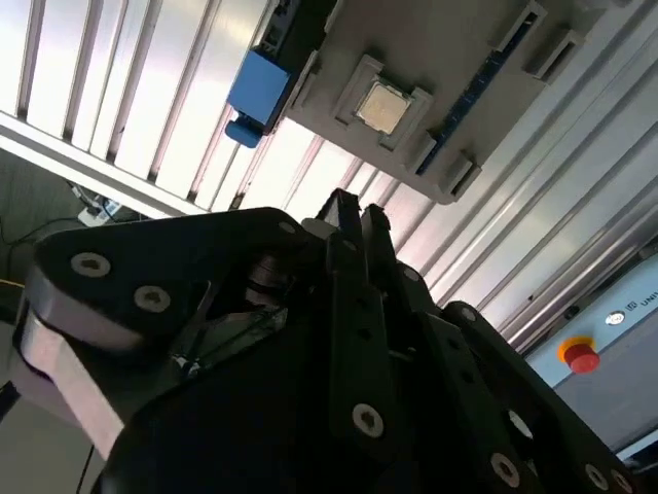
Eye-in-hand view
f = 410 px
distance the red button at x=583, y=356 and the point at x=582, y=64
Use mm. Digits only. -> 272
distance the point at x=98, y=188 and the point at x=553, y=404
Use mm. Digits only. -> 412
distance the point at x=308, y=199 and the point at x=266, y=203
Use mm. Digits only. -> 41
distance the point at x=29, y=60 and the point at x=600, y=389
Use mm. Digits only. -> 646
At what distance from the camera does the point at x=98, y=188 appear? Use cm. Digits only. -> 38.9
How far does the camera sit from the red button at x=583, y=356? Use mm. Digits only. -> 402
